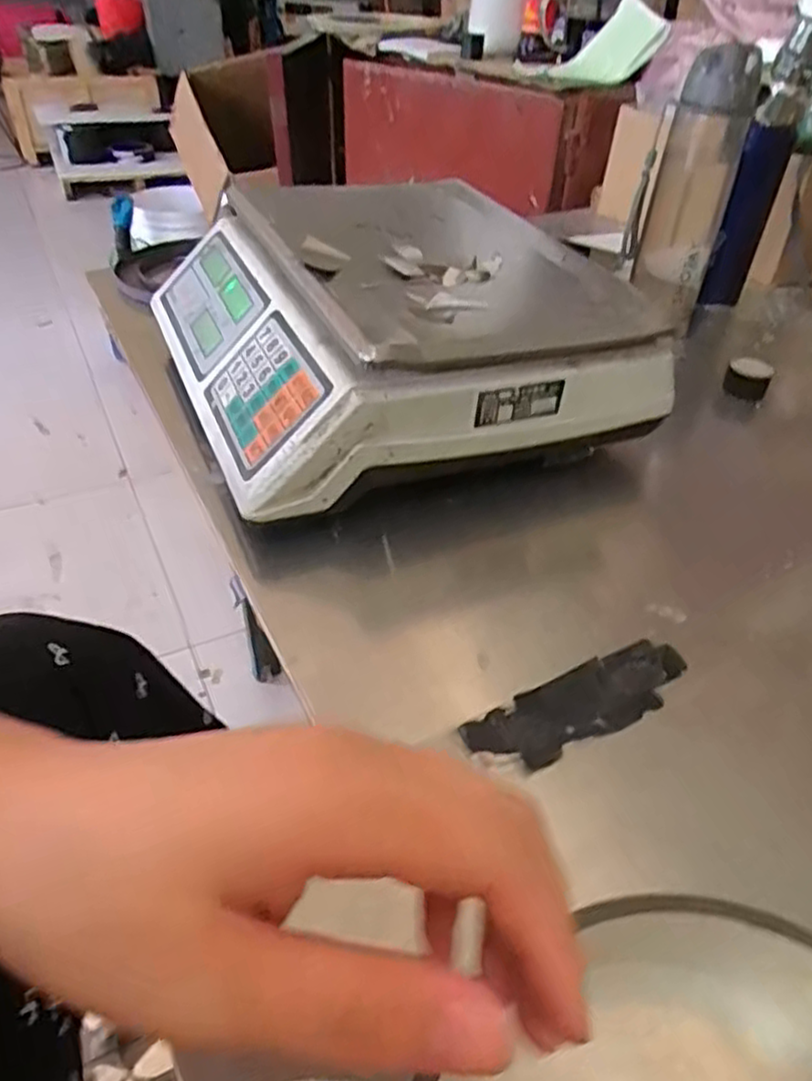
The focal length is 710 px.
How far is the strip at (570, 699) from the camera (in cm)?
36.5
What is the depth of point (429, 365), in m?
0.502
